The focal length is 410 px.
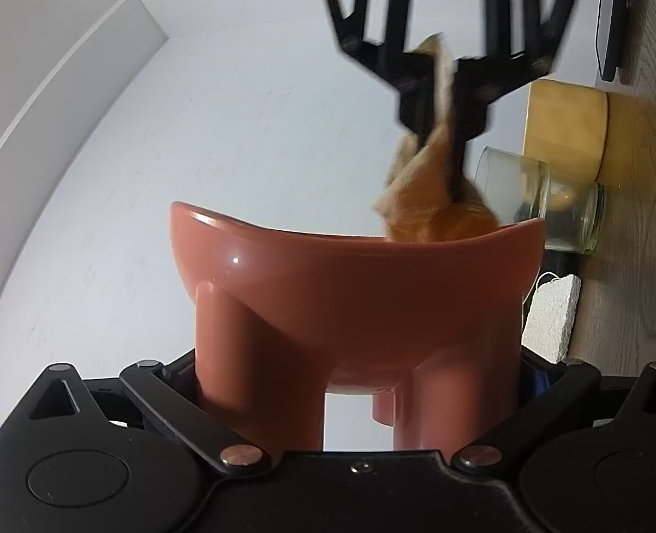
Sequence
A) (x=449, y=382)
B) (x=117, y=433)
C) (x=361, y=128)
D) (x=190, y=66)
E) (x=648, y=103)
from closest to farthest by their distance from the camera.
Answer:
(x=117, y=433)
(x=449, y=382)
(x=648, y=103)
(x=361, y=128)
(x=190, y=66)

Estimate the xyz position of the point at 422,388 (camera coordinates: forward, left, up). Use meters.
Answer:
(0.100, -0.024, -0.031)

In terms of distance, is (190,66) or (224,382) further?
(190,66)

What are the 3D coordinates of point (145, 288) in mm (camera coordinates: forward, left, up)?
(985, 470, -60)

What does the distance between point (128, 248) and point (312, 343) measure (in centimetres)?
113.6

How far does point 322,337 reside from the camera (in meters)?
0.095

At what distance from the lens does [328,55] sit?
112.4 cm

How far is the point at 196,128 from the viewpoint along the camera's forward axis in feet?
3.936

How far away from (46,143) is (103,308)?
0.899 m

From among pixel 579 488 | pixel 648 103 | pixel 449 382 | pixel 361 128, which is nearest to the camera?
pixel 579 488

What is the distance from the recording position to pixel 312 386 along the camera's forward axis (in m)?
0.101

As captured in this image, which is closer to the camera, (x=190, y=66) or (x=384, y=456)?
(x=384, y=456)

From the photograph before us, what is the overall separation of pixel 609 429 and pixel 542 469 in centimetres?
1.9

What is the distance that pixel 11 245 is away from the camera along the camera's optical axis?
1.347 meters

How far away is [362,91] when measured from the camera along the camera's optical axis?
0.998 meters

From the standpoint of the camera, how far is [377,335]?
3.71 inches

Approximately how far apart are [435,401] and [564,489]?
0.165 feet

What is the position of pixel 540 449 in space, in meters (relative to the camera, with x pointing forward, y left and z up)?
(0.059, -0.036, -0.032)

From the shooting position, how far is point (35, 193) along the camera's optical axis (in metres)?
1.385

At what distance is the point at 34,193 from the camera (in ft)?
4.522

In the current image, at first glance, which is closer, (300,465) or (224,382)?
(300,465)

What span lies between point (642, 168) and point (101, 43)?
6.311 feet

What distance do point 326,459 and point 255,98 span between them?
123.2 cm
